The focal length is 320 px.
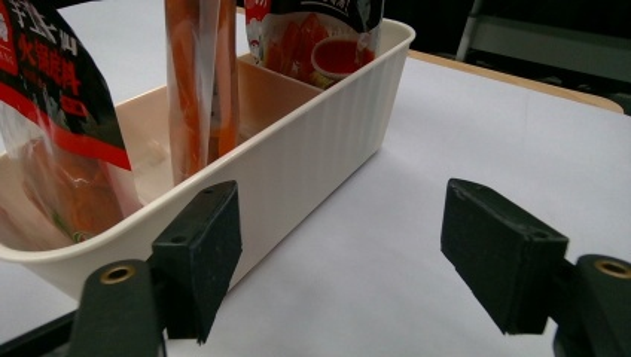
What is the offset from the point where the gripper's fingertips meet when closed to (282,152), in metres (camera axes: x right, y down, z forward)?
(-0.023, -0.018, 0.028)

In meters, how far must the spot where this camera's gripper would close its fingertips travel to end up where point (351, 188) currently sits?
0.12

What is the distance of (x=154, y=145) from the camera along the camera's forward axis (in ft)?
0.78

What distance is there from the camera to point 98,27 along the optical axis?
469 mm

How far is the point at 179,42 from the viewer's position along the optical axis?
0.327 ft

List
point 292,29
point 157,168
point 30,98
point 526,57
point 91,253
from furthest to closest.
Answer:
1. point 526,57
2. point 157,168
3. point 292,29
4. point 30,98
5. point 91,253

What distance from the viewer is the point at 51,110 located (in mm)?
106

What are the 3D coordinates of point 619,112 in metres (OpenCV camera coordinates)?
(0.330, -0.072, 0.348)

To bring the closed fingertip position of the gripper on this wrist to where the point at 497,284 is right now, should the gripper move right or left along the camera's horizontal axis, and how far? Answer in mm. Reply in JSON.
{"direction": "right", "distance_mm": 33}

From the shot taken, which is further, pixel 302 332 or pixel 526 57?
pixel 526 57

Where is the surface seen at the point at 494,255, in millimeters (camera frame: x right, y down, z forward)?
(42, 18, 74)

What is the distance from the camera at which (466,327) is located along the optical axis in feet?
0.53

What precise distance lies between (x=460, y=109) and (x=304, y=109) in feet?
0.76

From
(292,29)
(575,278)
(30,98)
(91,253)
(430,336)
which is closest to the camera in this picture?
(575,278)

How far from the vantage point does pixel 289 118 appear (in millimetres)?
133

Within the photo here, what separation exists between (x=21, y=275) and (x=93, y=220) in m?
0.10

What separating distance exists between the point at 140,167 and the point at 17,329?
0.11 meters

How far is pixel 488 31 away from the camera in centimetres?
144.1

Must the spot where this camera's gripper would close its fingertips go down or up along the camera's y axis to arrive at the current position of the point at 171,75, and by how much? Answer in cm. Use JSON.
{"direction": "up", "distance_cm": 4.2}

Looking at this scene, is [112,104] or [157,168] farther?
[157,168]

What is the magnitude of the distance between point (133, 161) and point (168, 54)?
0.15 meters

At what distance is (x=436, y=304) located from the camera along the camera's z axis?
17.1cm

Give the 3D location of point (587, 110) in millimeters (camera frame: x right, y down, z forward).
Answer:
(269, -67, 318)

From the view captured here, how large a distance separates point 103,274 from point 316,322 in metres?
0.12

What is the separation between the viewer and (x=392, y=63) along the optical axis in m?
0.19

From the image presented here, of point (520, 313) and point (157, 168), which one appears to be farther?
point (157, 168)

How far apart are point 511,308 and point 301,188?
0.12m
